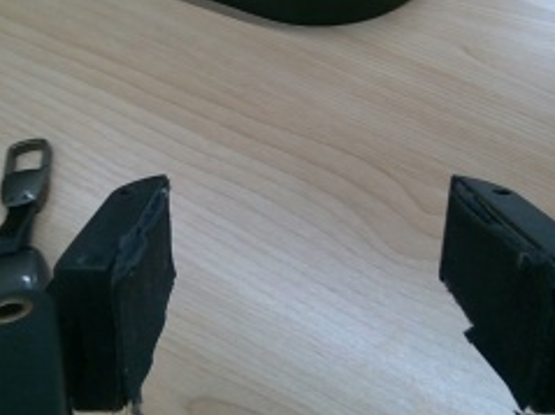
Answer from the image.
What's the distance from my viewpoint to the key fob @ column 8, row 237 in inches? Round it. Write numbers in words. eight inches
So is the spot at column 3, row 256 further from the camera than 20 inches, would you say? no
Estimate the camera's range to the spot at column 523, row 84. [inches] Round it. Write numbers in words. ten inches
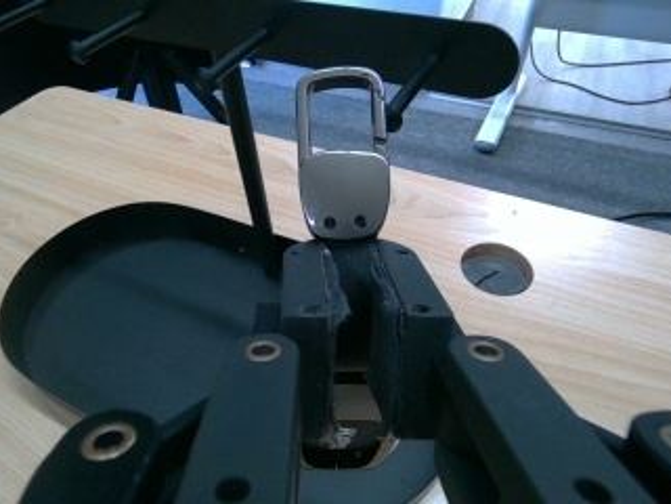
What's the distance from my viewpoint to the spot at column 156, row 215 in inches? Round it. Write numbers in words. thirteen inches
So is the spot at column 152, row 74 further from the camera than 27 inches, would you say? yes
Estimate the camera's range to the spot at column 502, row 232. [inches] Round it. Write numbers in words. fourteen inches
